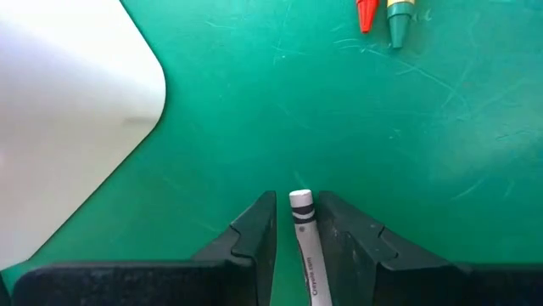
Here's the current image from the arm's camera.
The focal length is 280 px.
Question: In the image from the wrist camera, what shift lines the gripper up on the yellow-green crayon at (x=400, y=24)? No need to be exact.
Answer: right 3 centimetres and up 7 centimetres

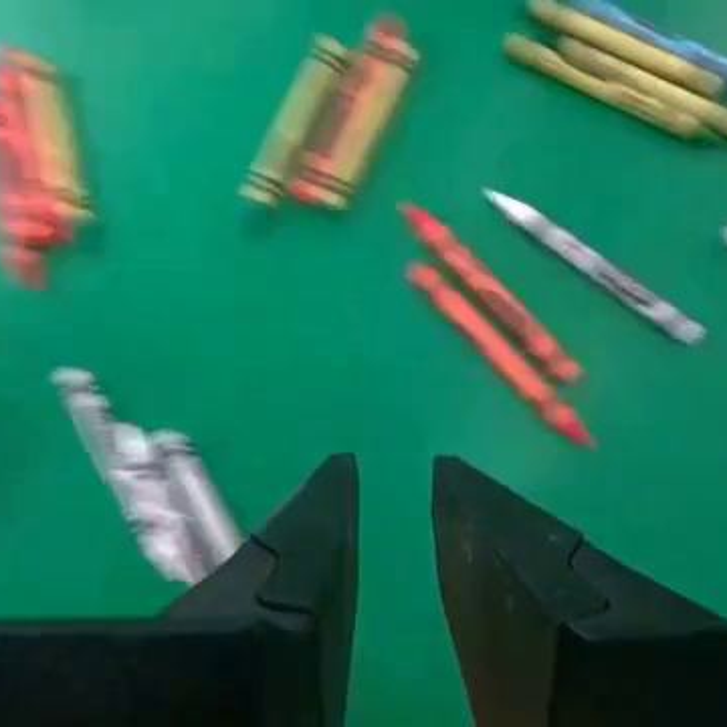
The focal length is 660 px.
Question: In the image from the wrist camera, what shift lines the gripper up on the yellow-brown crayon at (x=324, y=67)? No need to be exact.
Answer: left 2 centimetres and up 8 centimetres

